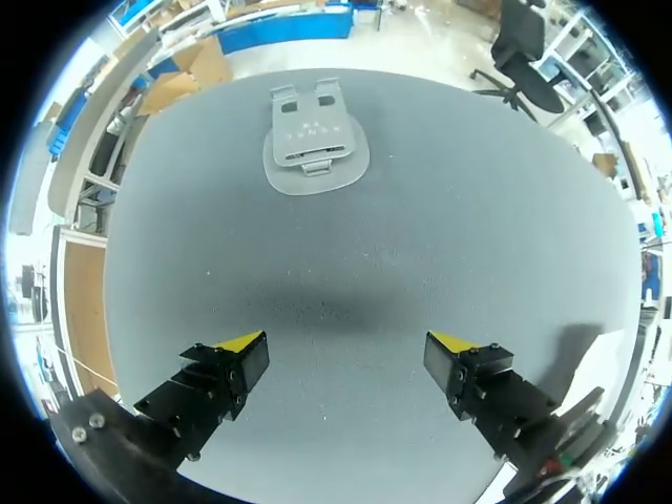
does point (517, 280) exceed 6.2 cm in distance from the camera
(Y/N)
Y
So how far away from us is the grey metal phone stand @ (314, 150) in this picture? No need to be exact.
Around 14 cm
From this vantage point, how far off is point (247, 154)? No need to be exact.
Around 16 cm
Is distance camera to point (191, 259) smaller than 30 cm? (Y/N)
Y
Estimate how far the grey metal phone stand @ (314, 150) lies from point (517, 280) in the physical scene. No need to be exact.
Around 20 cm
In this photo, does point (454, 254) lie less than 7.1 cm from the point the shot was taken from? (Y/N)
N
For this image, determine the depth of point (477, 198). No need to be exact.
Around 16 cm
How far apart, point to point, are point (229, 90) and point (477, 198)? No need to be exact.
Around 29 cm
